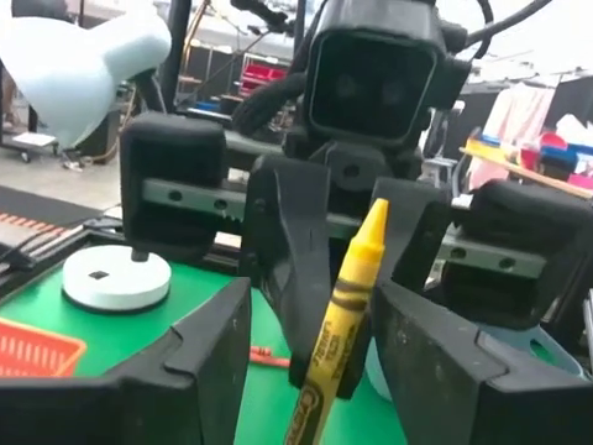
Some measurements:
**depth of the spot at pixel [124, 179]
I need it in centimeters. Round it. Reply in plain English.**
Its depth is about 16 cm.

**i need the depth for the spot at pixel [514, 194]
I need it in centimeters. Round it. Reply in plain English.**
16 cm, roughly.

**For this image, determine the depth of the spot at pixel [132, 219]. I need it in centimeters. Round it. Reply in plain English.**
About 17 cm from the camera.

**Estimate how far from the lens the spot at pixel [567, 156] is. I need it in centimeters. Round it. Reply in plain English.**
The camera is 209 cm from the spot at pixel [567, 156].

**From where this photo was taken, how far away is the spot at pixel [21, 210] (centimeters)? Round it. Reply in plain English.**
The spot at pixel [21, 210] sits about 257 cm away.

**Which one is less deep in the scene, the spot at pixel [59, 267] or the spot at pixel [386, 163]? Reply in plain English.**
That's the spot at pixel [386, 163].

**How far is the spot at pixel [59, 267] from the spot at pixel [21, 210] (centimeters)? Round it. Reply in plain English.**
That's roughly 259 cm.

